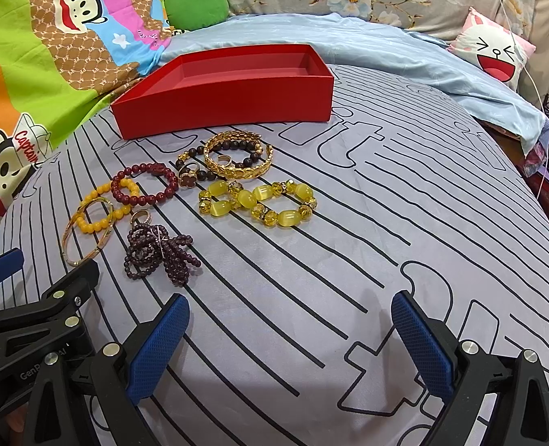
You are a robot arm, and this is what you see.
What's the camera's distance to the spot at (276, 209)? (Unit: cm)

16.8

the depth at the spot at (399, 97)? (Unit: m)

0.305

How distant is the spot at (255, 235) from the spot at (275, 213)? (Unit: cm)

1.9

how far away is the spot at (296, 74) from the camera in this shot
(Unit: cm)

36.5

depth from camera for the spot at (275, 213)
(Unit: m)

0.158

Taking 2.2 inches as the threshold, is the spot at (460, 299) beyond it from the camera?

Yes.

